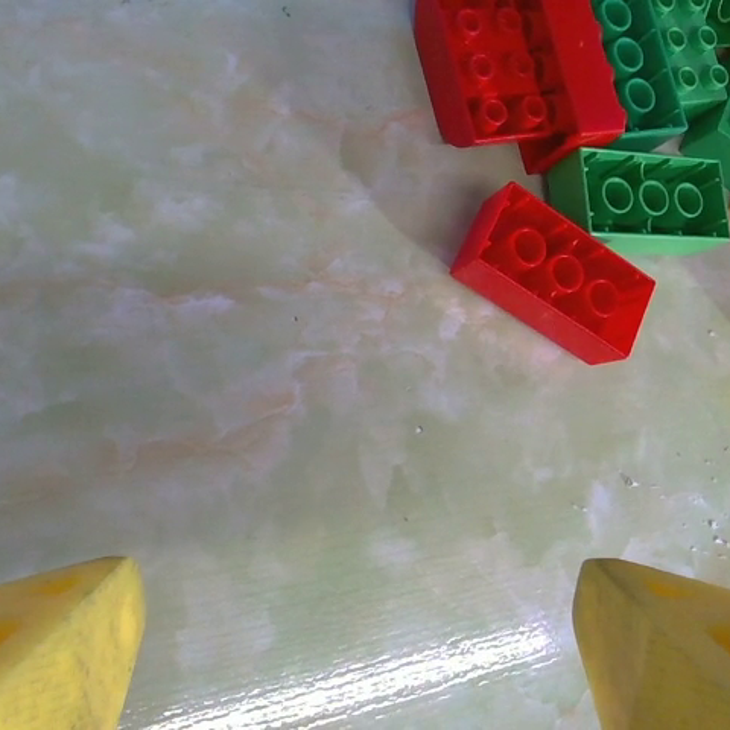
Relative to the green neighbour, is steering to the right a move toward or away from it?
toward
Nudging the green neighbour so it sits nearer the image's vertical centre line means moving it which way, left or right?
left
